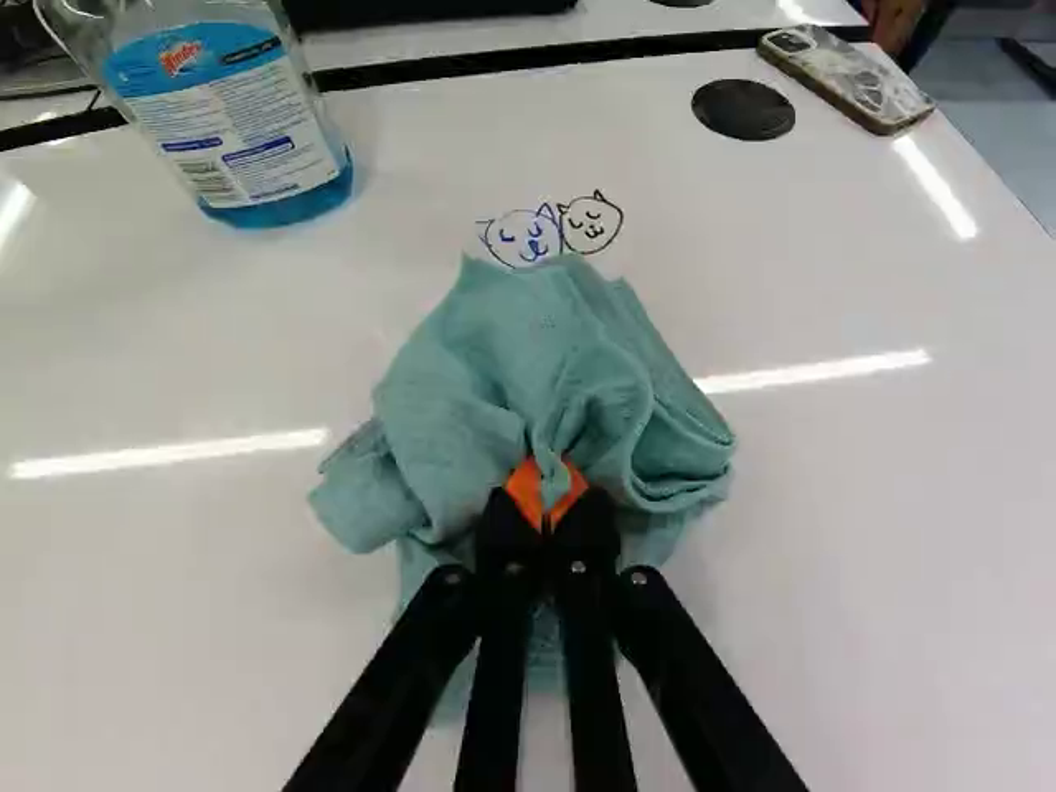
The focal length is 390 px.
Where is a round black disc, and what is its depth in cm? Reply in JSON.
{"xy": [735, 108], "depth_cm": 34.5}
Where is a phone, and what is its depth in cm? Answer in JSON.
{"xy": [867, 89], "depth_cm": 34.3}
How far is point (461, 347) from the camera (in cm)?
16.0
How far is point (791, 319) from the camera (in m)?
0.258
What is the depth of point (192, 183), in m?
0.253
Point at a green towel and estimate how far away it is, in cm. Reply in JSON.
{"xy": [545, 362], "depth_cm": 15.3}
